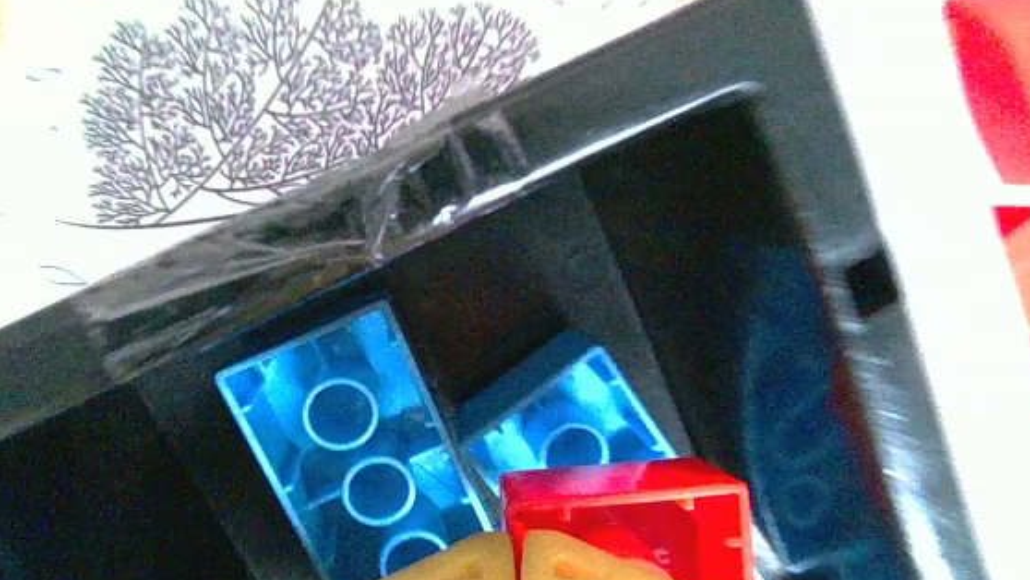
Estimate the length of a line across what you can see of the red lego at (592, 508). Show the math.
Physical size ≈ 3.3 cm
Edge pixels: (503, 491), (752, 541)
Size in the image = √((752 − 503)² + (541 − 491)²) = 254 px
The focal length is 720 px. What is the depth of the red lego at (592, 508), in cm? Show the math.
Depth = focal length × physical size / size in the image = 720 × 3.3 / 254 = 9.4 cm
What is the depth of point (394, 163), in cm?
6.8
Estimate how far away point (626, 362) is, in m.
0.153
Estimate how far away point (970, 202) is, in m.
0.079
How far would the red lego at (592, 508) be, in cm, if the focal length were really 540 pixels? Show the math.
Depth = focal length × physical size / size in the image = 540 × 3.3 / 254 = 7.0 cm
